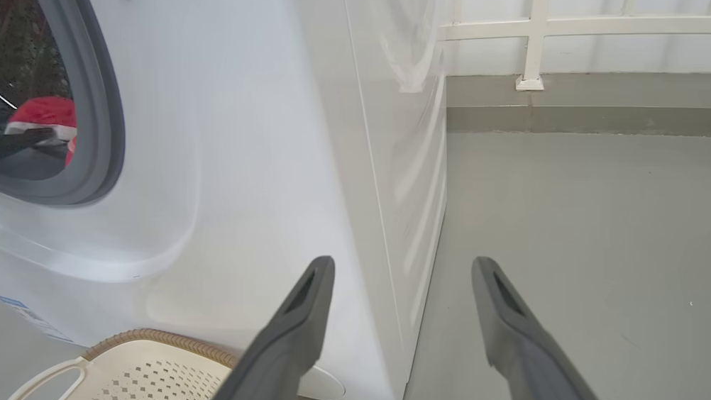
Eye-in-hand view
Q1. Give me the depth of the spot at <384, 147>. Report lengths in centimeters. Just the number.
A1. 26.5

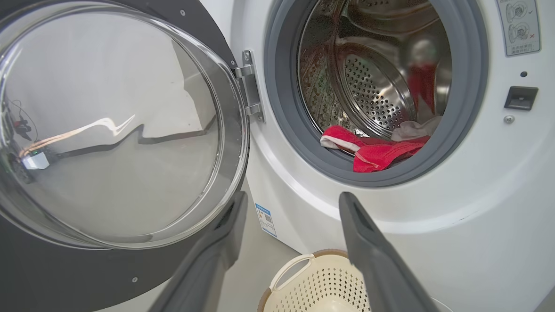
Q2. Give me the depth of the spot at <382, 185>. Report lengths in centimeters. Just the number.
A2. 36.3

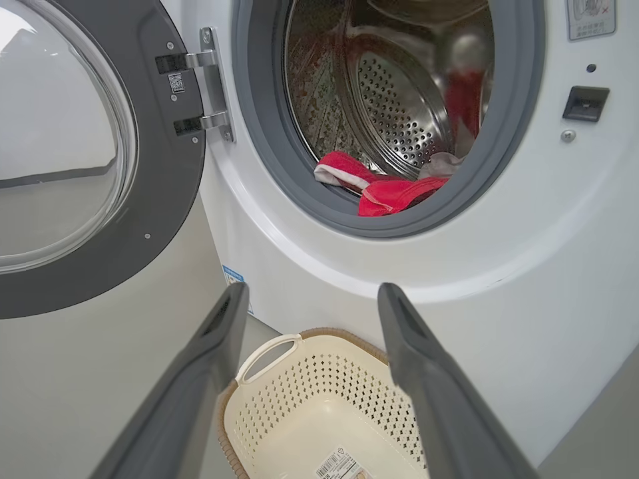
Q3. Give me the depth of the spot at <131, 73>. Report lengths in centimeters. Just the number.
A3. 37.0

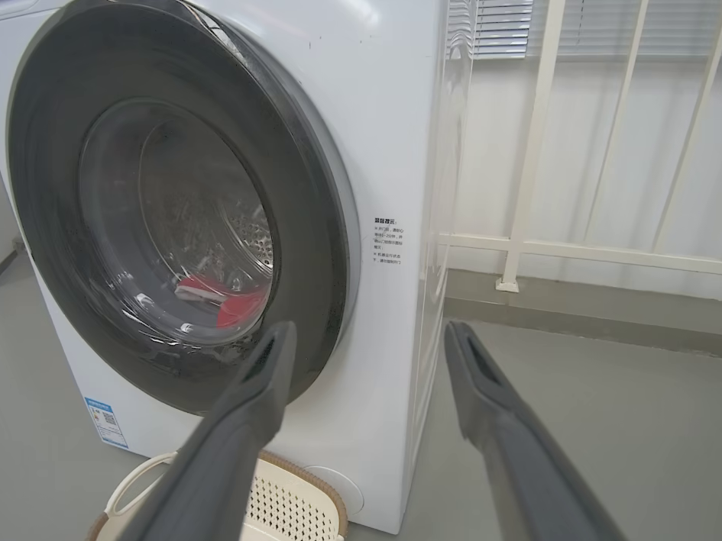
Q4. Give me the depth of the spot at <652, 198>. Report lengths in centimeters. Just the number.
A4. 115.8

